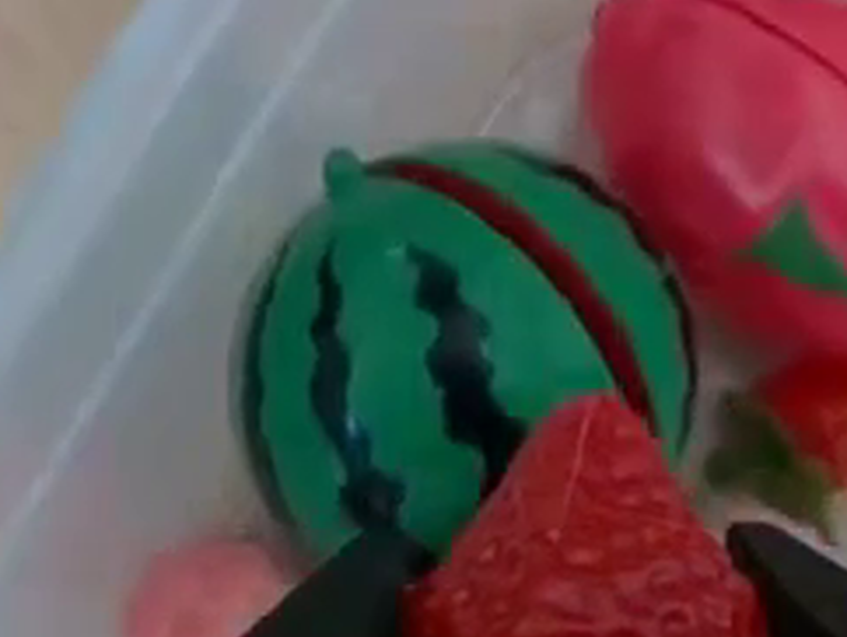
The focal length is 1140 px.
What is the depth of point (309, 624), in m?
0.081
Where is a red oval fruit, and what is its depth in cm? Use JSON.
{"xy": [782, 106], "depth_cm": 14.4}
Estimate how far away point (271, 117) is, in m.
0.194
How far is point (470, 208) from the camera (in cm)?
13.3
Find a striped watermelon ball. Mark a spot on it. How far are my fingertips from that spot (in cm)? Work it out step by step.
Where the fingertips would meet: at (565, 573), depth ≈ 10.9 cm
Striped watermelon ball: at (470, 302), depth ≈ 12.9 cm
Forward = object depth - fingertip depth = 12.9 - 10.9 = 2.0 cm
Right of the fingertips ≈ -0.9 cm
Down from the fingertips ≈ -2.7 cm
Total distance = sqrt(forward^2 + right^2 + down^2) = sqrt(2.0^2 + (-0.9)^2 + (-2.7)^2) = 3.5 cm
